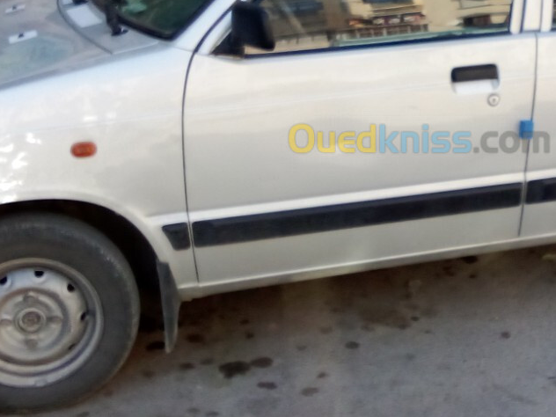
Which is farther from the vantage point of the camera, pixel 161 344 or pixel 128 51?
pixel 161 344

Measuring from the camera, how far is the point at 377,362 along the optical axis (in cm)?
391

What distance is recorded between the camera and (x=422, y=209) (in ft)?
12.2

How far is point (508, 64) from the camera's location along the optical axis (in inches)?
142

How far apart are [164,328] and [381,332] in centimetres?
83

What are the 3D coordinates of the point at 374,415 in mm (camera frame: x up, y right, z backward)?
(-669, 314, -3576)

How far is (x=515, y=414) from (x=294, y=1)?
4.98ft

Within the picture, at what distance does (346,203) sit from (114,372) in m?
0.93

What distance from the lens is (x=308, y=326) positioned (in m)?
4.18

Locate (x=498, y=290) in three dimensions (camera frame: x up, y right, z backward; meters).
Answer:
(-0.34, 0.90, -4.42)

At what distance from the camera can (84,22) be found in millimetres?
3900

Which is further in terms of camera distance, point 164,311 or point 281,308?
point 281,308

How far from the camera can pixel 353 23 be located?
356 centimetres

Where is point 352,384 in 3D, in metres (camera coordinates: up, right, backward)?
(-0.60, 0.26, -3.77)

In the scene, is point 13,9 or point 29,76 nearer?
point 29,76

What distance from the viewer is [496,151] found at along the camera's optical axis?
3.71 m

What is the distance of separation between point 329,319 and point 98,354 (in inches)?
38.3

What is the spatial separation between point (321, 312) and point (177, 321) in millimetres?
728

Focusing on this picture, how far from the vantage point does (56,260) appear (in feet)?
11.5

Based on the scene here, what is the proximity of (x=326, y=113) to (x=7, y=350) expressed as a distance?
1.24 m

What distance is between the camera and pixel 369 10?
3.58m
